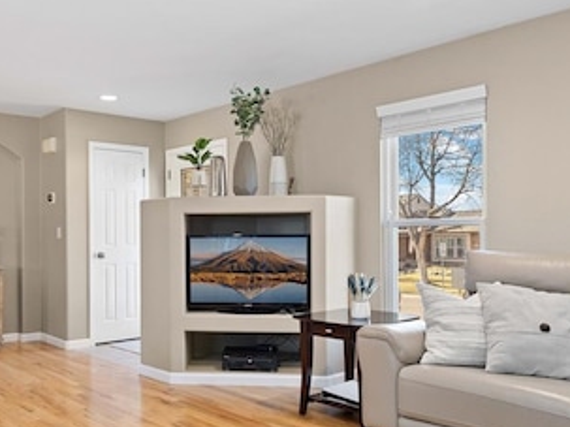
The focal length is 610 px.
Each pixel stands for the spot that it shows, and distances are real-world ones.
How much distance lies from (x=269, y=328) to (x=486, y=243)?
61.9 inches

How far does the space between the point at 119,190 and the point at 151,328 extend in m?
1.94

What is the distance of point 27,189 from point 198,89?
7.70 feet

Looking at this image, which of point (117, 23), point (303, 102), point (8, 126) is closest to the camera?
point (117, 23)

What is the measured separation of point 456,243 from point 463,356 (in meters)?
1.30

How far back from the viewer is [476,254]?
3580 millimetres

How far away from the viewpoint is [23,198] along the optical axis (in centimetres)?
612

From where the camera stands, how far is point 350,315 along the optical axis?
153 inches

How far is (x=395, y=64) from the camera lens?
4.46m

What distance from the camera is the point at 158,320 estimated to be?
15.3ft

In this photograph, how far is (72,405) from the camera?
378 centimetres

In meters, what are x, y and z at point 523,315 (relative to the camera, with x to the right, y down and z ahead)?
(1.10, 0.48, 3.01)

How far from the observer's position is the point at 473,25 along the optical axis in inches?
152

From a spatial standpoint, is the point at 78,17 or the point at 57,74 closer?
the point at 78,17

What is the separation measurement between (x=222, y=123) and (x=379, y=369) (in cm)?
323

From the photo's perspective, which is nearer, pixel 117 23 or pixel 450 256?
pixel 117 23

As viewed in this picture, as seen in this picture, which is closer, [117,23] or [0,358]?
[117,23]

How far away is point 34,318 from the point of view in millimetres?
6098

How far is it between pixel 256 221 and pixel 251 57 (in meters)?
1.27

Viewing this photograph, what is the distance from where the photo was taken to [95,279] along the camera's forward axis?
5.87 m

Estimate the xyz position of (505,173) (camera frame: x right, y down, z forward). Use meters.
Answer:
(1.32, -0.24, 3.94)

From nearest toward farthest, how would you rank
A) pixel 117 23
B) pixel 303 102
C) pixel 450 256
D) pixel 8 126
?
pixel 117 23 < pixel 450 256 < pixel 303 102 < pixel 8 126

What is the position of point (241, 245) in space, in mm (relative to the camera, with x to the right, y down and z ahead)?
(-347, 249, 4661)
